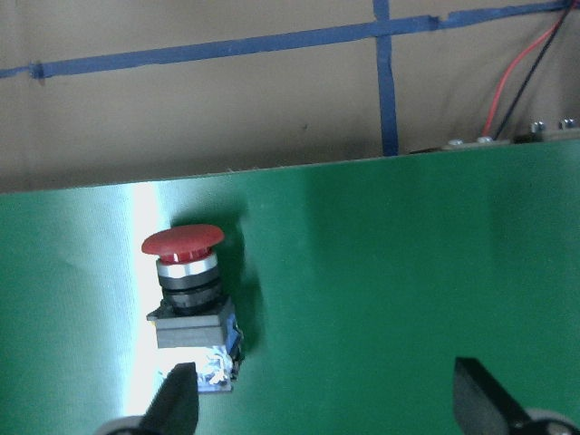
If you measured from the camera, would pixel x=481, y=207 or pixel x=164, y=147 be closer?
Answer: pixel x=481, y=207
If you measured from the camera, would pixel x=32, y=281 or pixel x=202, y=172 be closer?
Answer: pixel x=32, y=281
If you measured from the camera, would pixel x=358, y=402 or pixel x=1, y=179 be closer?
Answer: pixel x=358, y=402
Say the depth of pixel x=356, y=362.
Answer: approx. 22.6 cm
Pixel x=32, y=281 is how far from pixel x=1, y=179?
Answer: approx. 11.1 cm
How distant is pixel x=356, y=362 from pixel x=358, y=402?
Answer: approx. 2.2 cm
How far do you reckon pixel x=481, y=207 is from pixel x=164, y=147?
Answer: approx. 20.4 cm
